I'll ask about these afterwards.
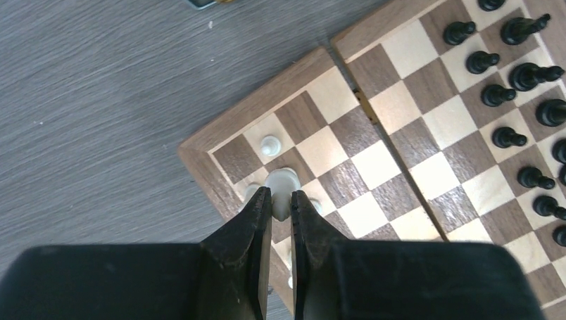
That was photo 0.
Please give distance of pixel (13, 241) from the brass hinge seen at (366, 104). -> It comes to 372 mm.
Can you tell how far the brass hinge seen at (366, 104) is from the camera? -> Depth: 231 mm.
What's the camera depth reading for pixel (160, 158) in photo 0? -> Roughly 278 mm from the viewpoint.
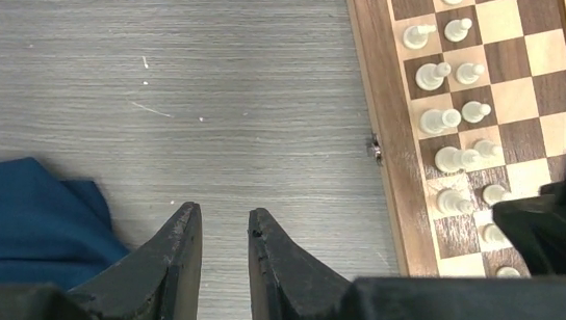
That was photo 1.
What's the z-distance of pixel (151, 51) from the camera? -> 367 mm.
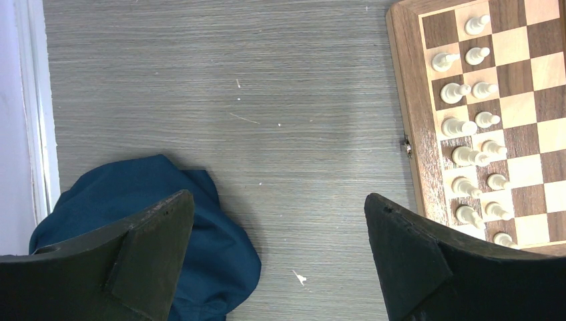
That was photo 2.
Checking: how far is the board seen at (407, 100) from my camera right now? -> Looks like 292 mm.
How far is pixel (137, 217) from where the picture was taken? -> Pixel (137, 217) sits about 105 mm away.
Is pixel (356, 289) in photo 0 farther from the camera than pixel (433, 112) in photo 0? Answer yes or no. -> no
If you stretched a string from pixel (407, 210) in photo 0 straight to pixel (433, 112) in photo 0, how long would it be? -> I get 77 mm.
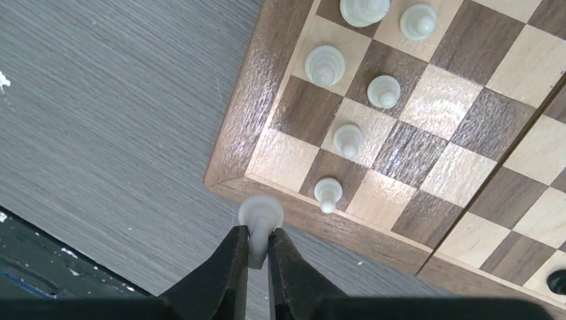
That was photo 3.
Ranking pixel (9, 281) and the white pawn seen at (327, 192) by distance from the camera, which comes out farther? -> Pixel (9, 281).
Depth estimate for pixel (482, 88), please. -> Depth: 195 mm.
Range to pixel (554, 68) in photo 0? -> Depth: 181 mm.
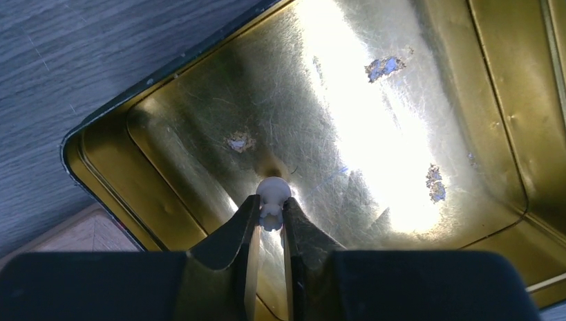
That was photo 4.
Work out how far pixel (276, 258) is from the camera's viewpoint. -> Pixel (276, 258) sits about 182 mm away.
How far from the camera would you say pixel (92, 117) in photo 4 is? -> About 100 mm from the camera.
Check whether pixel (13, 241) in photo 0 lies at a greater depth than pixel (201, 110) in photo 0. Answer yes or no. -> yes
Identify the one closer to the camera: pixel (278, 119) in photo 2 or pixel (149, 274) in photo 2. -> It's pixel (149, 274) in photo 2.
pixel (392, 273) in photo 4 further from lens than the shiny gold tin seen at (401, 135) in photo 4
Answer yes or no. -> no
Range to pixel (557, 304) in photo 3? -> Its depth is about 238 mm.
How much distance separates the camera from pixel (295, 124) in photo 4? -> Looks like 153 mm.
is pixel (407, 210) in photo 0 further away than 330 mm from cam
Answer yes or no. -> no
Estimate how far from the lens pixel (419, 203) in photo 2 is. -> Roughly 314 mm.
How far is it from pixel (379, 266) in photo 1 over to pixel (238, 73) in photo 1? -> Straight line: 196 mm.
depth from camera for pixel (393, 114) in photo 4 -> Its depth is about 153 mm.
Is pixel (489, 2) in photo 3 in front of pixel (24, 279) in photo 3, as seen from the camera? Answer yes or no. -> yes
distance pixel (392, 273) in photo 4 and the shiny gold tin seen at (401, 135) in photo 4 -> Looks like 137 mm.
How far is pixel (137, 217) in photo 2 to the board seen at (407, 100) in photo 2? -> Somewhere around 272 mm.
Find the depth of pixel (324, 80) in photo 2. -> About 322 mm.
